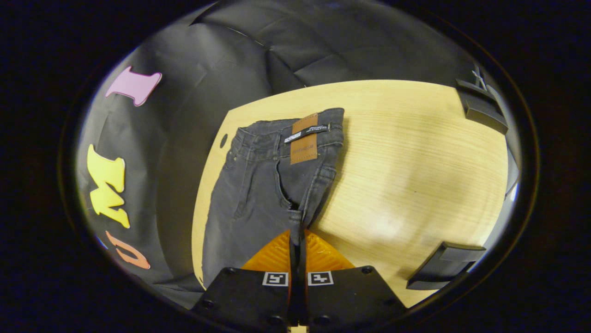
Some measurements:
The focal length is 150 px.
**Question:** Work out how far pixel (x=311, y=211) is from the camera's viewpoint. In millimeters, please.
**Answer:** 139 mm

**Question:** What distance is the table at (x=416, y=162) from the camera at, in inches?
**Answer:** 4.1 in

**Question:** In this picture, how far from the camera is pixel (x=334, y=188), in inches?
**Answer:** 6.2 in

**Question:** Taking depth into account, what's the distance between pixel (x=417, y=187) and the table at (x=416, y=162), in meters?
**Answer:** 0.027 m

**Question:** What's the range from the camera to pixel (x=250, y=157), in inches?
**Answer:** 10.2 in

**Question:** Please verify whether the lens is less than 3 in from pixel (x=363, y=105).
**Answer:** no

